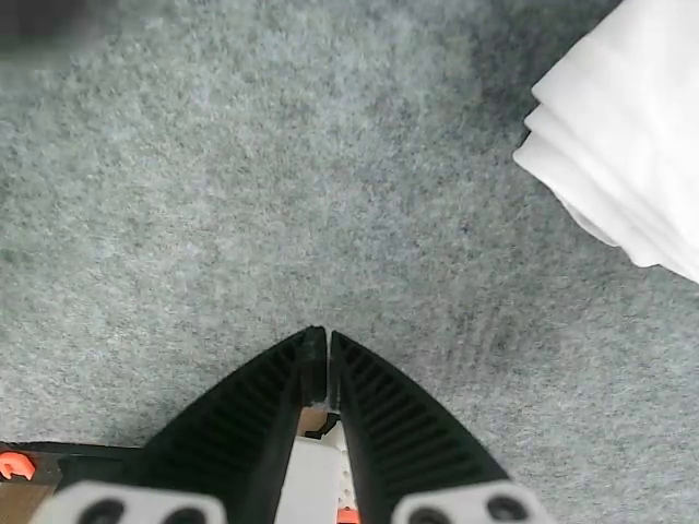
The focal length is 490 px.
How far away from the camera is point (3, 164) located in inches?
7.31

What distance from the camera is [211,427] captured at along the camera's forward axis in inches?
3.66

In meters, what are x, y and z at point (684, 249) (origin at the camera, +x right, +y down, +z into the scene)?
(0.104, -0.004, 0.158)

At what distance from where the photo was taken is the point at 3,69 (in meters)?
0.17

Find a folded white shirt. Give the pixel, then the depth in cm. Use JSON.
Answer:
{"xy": [623, 164], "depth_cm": 14.2}

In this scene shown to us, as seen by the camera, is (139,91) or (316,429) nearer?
(139,91)

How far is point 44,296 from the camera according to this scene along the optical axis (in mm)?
222

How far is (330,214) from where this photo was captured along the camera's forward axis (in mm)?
189

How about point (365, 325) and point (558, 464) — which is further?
point (558, 464)

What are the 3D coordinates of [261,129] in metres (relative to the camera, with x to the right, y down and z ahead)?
(-0.035, -0.047, 0.172)

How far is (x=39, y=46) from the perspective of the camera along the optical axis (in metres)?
0.16

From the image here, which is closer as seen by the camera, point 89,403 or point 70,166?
point 70,166

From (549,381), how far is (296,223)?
0.14 meters

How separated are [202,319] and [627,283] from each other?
18.3 centimetres

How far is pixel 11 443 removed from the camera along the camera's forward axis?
0.29 meters

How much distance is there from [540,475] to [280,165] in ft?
0.73

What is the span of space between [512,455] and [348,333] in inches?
4.74

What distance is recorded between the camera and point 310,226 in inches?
7.59
